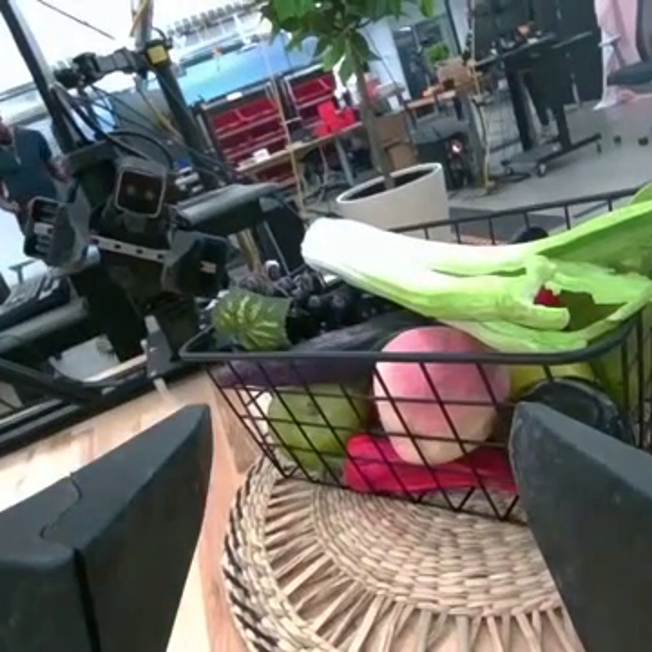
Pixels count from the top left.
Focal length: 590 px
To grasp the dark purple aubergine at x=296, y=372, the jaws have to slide left.
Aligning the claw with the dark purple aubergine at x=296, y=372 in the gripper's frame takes 1.6 cm to the left and 9.7 cm down.
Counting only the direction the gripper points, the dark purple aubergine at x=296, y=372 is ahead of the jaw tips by 23.4 cm.
